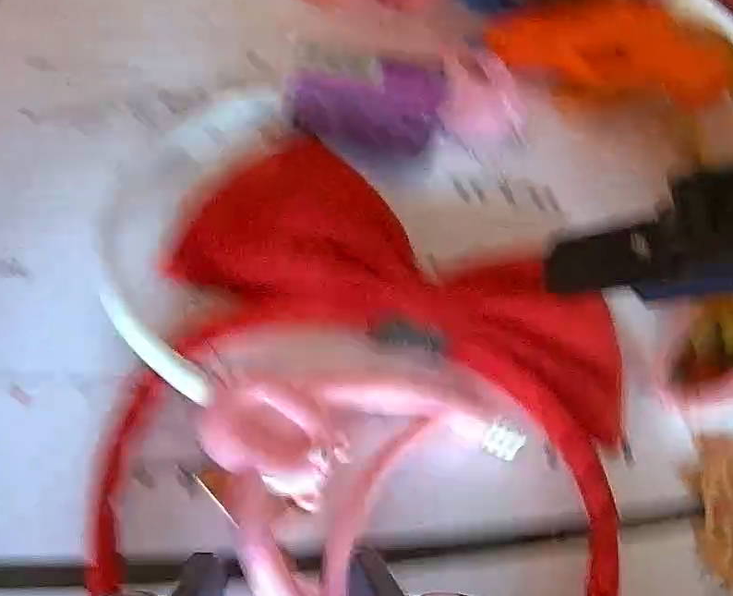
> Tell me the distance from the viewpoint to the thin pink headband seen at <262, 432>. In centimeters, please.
17.6 cm.
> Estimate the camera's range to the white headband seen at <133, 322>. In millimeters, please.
209 mm.
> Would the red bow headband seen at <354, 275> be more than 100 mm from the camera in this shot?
Yes.
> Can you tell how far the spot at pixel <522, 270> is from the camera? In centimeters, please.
25.3 cm.
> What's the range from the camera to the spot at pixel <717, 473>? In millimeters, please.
255 mm.
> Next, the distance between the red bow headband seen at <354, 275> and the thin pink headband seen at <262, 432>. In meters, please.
0.073 m.
